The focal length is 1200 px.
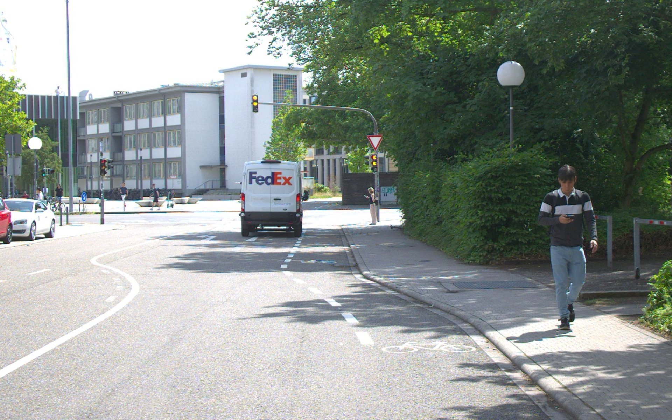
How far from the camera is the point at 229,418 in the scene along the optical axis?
8.06 metres

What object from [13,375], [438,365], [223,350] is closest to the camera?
[13,375]

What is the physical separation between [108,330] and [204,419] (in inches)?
209

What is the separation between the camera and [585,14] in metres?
22.0

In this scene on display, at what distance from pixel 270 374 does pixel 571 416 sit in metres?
2.89

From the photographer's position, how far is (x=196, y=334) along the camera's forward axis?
41.9 ft

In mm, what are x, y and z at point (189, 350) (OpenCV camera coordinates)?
(-1375, 1372, 11453)

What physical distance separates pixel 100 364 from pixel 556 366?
3954 mm

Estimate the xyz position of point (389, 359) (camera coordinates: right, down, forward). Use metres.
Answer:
(0.51, 1.40, 10.94)

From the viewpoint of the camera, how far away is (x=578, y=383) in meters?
9.20

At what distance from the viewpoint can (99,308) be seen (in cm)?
1552

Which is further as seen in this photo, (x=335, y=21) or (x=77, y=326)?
(x=335, y=21)

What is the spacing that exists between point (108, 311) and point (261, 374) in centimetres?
555

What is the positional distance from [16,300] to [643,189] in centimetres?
1522

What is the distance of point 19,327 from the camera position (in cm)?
1345

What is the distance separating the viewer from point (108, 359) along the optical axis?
1079 centimetres

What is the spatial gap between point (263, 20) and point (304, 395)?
37262mm

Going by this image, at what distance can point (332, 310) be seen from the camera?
15409 millimetres

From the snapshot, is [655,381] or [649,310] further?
[649,310]

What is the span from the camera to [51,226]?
134ft

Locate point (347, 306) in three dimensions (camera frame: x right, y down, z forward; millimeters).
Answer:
(178, 1331, 15950)

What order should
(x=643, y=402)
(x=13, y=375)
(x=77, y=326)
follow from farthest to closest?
1. (x=77, y=326)
2. (x=13, y=375)
3. (x=643, y=402)

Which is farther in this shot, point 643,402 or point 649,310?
point 649,310
